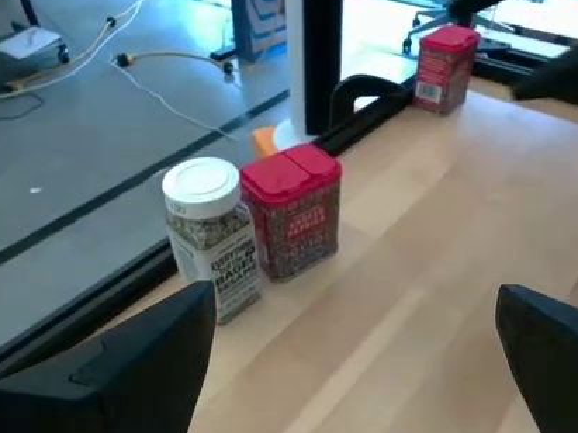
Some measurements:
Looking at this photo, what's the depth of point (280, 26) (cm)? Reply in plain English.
Point (280, 26) lies at roughly 281.9 cm from the camera.
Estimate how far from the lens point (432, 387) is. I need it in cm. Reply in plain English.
Point (432, 387) is at a depth of 27.5 cm.
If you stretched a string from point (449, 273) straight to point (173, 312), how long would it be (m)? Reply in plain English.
Point (173, 312) lies at a distance from point (449, 273) of about 0.297 m.
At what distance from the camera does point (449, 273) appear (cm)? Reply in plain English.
The camera sees point (449, 273) at a depth of 34.4 cm.
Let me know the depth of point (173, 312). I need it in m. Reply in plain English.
The camera is separated from point (173, 312) by 0.086 m.
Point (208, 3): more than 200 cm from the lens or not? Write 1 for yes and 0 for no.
1
